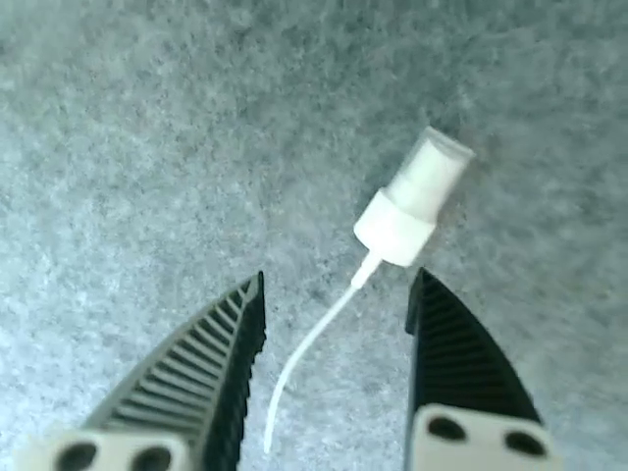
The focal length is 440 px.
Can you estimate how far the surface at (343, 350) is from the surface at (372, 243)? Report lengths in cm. 5.1
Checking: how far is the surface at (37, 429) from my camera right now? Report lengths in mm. 204
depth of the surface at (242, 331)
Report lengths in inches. 4.2
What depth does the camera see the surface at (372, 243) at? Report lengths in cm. 15.8
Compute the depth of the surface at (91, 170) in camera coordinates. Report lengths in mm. 157
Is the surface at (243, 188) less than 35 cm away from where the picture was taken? yes
